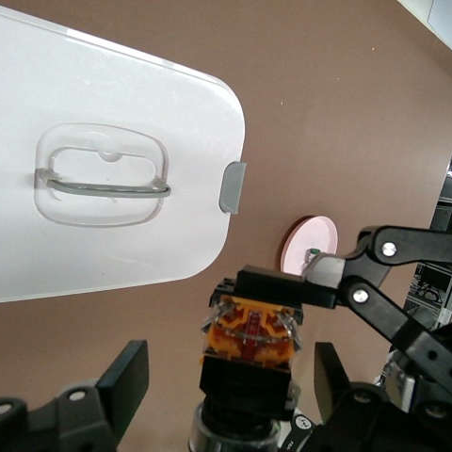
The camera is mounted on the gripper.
| the switch @ (248, 353) left-right offset from the gripper axis | right by 0.9 cm |
| left or right from the gripper to the box @ (91, 235) | left |
| jaw tips to the box @ (91, 235) forward along the gripper's pointing direction | 19.2 cm |
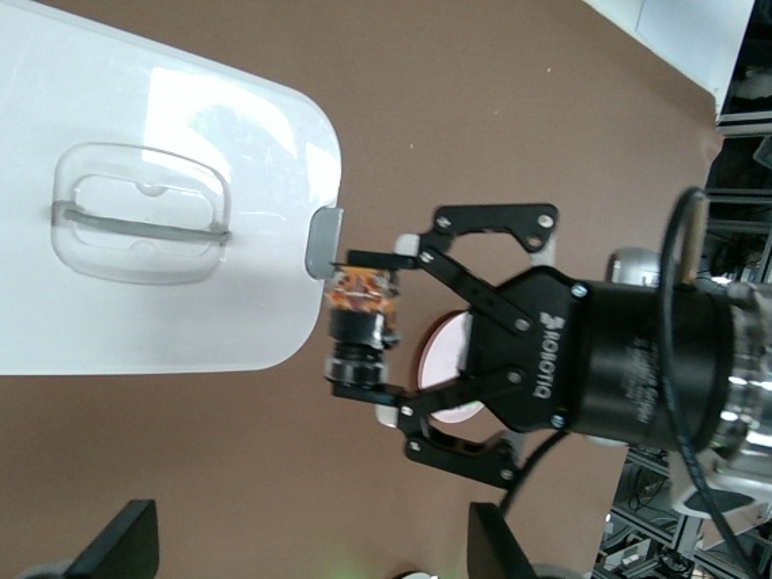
| the switch @ (362, 325) left-right offset from the gripper axis | right by 1.8 cm |
| jaw tips to the switch @ (362, 325) forward along the gripper's pointing direction | 8.5 cm |
